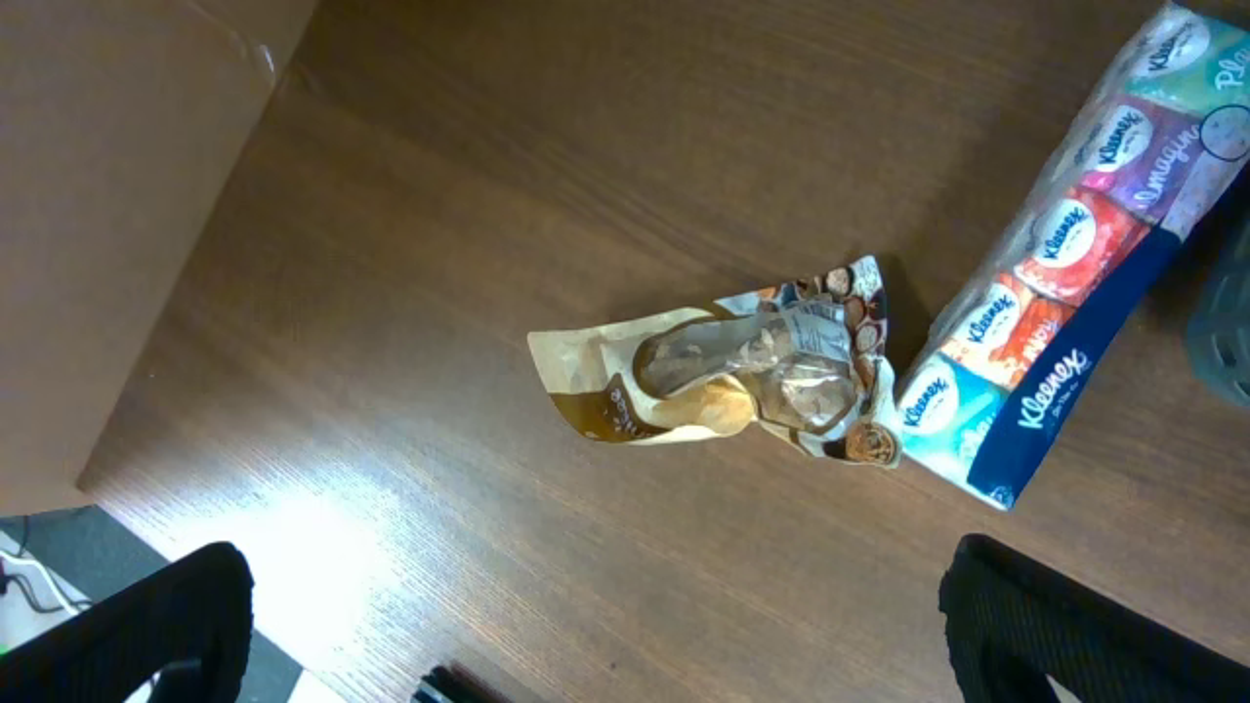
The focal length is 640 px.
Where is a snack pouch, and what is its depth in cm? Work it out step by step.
Location: (766, 358)
Opposite edges: (576, 429), (885, 360)
Size in pixels = sqrt((885 - 576)**2 + (429 - 360)**2) = 317 px
Real size ~ 17.9 cm
Distance from the camera = focal length * real size / size in pixels = 640 * 17.9 / 317 = 36.1 cm
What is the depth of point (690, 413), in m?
0.36
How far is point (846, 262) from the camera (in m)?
0.40
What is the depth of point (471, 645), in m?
0.43
